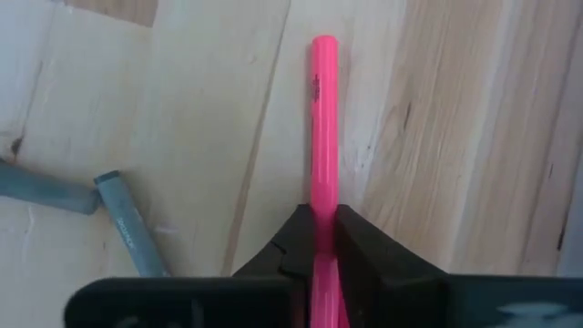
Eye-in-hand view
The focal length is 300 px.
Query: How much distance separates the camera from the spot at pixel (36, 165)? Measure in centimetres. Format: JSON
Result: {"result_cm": 9.6}
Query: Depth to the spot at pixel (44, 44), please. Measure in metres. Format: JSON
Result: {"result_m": 0.095}
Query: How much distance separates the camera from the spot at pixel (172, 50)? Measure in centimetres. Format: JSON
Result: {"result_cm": 10.1}
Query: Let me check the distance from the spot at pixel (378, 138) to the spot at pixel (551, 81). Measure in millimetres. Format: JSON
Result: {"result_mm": 80}
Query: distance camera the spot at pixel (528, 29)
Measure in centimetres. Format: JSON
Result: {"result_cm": 11.9}
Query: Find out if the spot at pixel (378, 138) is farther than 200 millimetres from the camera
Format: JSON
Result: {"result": false}
